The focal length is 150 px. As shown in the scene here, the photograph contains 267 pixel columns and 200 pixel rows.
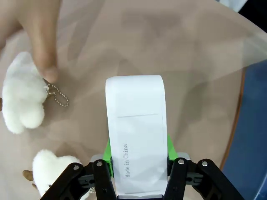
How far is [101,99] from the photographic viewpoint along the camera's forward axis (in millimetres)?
184

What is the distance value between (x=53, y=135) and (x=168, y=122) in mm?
154

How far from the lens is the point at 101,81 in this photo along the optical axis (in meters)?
0.184

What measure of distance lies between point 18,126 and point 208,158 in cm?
26.0

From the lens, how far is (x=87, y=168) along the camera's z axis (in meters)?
0.101

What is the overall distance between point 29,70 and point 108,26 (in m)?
0.116

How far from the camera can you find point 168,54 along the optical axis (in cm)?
18.7

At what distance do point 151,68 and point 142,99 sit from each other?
8.2cm

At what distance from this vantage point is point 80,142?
0.603 feet

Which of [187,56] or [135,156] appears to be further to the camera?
[187,56]

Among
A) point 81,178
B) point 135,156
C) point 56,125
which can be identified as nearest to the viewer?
point 81,178

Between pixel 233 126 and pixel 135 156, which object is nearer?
pixel 135 156

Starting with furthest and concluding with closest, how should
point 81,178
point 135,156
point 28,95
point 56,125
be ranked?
point 56,125
point 28,95
point 135,156
point 81,178

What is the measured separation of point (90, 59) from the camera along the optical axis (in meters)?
0.183

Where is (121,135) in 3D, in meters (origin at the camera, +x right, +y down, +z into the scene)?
(-0.009, 0.026, 0.115)

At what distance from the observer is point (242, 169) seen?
0.140 metres

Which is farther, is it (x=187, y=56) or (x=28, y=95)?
(x=187, y=56)

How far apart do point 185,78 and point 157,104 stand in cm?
9.3

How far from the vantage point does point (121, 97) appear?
11.6cm

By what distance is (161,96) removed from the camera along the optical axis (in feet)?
0.387

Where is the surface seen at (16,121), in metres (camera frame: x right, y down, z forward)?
(-0.142, 0.023, 0.143)

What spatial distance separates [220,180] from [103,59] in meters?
0.176

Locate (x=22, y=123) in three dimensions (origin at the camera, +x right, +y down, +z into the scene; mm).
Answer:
(-132, 25, 146)
